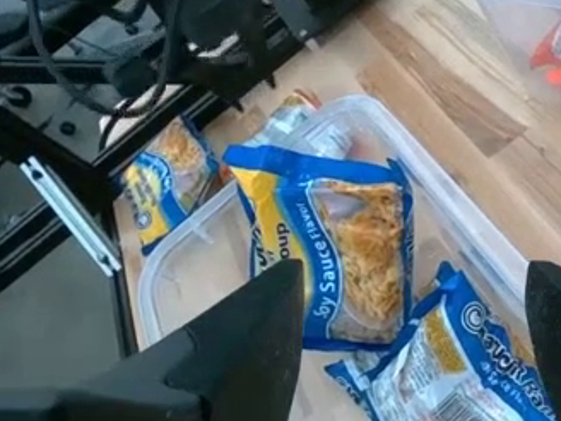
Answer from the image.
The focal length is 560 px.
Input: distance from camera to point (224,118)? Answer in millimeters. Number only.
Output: 657
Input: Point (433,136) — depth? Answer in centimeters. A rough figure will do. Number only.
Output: 47
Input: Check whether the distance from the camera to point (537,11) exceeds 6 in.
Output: yes
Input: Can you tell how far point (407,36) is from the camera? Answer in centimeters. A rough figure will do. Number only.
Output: 55
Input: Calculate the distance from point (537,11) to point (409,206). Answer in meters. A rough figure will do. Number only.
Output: 0.15
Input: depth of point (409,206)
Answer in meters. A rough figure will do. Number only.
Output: 0.31
